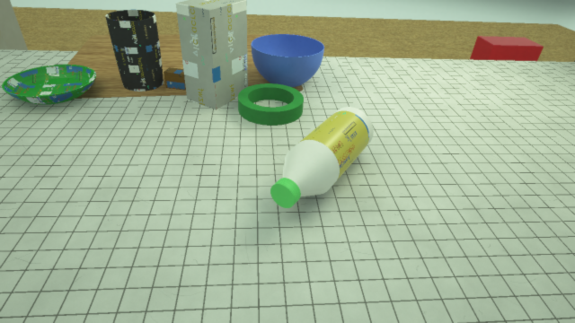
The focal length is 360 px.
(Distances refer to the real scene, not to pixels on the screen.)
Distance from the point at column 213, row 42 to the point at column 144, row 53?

About 14.7 cm

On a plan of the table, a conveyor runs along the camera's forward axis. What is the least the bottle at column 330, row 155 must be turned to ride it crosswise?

About 58°

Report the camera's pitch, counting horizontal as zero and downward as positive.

About 35°

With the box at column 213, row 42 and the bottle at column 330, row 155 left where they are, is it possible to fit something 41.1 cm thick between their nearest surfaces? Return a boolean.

False

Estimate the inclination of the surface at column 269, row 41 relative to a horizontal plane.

About 86°

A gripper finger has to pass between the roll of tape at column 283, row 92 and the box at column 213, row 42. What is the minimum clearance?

About 1.7 cm

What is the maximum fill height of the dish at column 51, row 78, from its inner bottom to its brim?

About 1.9 cm

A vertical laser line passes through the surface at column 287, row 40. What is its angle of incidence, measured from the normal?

About 86°

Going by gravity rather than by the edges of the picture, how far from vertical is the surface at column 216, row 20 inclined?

About 0°

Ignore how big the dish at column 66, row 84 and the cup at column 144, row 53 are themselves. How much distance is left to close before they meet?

About 3.7 cm

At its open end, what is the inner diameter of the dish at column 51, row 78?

About 13.3 cm

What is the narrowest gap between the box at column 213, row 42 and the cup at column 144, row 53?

About 7.3 cm

